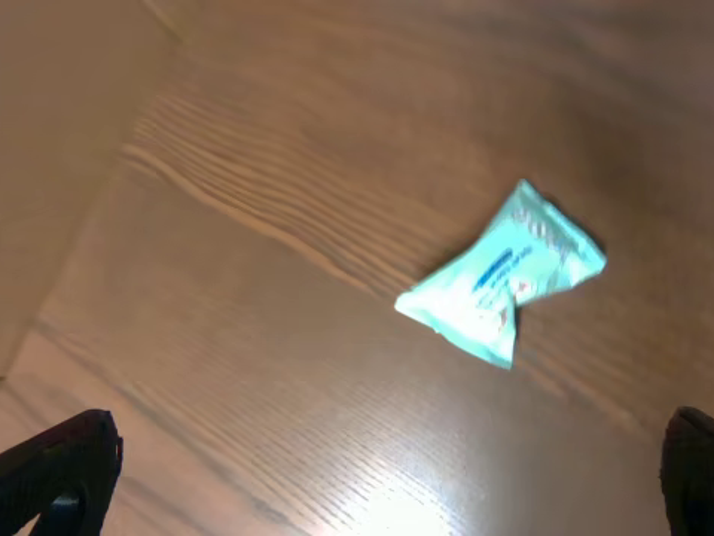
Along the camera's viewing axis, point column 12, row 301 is 44.2 cm out.
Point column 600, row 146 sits 35.8 cm from the camera.
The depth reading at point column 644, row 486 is 32.4 cm.
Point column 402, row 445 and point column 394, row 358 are 6.6 cm apart.
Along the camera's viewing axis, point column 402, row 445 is 36.8 cm out.
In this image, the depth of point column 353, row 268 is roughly 39.5 cm.
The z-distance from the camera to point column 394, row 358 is 37.8 cm.
